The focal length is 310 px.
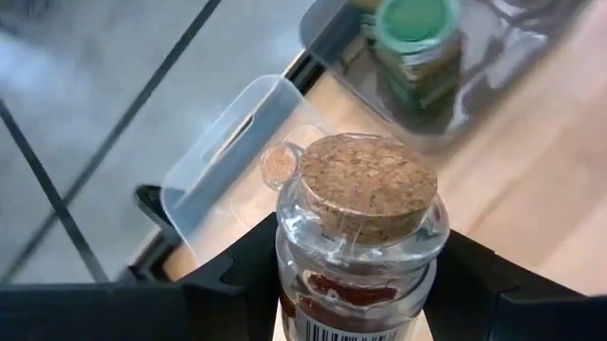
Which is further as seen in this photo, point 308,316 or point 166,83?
point 166,83

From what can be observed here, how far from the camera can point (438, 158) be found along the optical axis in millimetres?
264

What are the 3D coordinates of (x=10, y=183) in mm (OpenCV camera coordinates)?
(-1895, 85, 2037)

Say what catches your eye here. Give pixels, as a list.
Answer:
- cork-stoppered glass jar [362, 228]

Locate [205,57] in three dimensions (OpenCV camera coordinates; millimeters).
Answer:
(-494, -570, 1592)

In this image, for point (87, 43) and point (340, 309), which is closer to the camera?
point (340, 309)

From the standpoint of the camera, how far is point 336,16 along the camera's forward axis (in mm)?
244

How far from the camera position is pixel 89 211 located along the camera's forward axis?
1710 mm

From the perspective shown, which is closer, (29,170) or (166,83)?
(166,83)

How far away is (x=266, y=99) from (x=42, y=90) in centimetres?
255.5

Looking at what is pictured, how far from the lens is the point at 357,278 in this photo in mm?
66

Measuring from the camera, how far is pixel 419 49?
17.1cm

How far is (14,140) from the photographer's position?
210.5cm

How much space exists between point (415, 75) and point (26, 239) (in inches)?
96.36

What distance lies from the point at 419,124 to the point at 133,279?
0.348 meters

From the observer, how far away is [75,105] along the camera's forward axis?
1.938m

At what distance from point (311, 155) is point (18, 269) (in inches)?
98.80

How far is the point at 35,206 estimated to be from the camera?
6.224 feet
